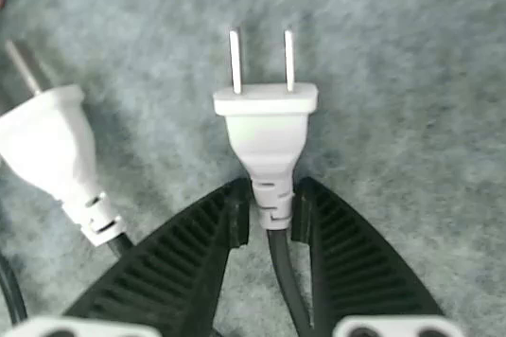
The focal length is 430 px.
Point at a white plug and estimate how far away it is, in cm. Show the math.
Location: (266, 115)
Opposite edges: (225, 118), (306, 136)
Span in pixels = √((306 − 225)² + (136 − 118)²) = 83 px
Actual span ≈ 2.0 cm
Depth = focal length × actual span / span in pixels = 430 × 2.0 / 83 = 10.4 cm
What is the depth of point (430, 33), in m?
0.108
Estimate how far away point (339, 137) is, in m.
0.117
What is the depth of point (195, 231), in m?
0.102
